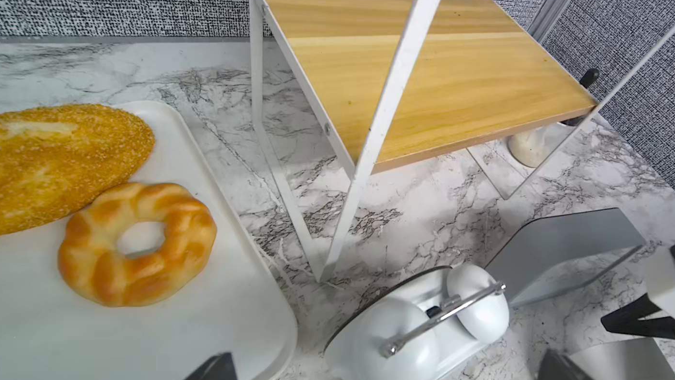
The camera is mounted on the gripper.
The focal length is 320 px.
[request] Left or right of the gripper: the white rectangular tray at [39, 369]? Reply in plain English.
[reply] Looks like left.
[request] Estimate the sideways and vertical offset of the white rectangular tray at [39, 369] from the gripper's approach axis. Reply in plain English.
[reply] Move the gripper 225mm left and 107mm down.
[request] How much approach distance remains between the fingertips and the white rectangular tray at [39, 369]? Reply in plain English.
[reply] Estimated 76mm.
